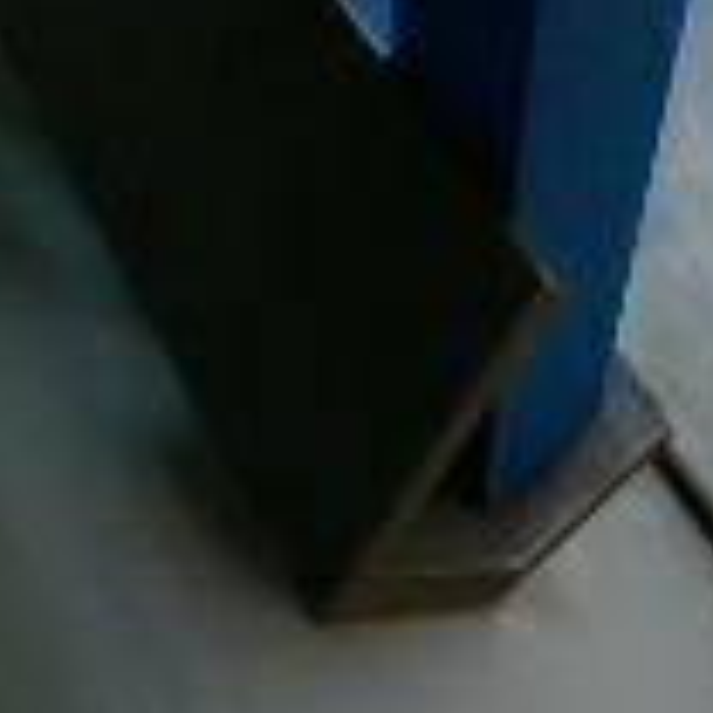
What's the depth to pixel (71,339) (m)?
0.157
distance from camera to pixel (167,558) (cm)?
14.0
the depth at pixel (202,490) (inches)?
6.1
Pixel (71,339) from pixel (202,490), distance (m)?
0.024
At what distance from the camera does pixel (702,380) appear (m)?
0.374
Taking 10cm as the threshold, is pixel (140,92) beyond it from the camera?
Yes.
